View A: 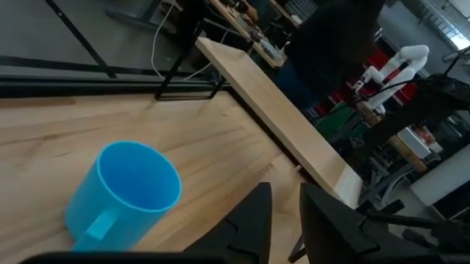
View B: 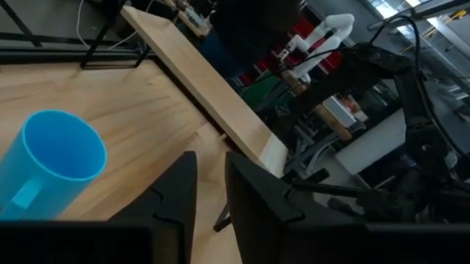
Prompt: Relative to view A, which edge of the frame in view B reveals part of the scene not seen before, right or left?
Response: right

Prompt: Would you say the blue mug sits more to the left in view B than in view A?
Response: yes

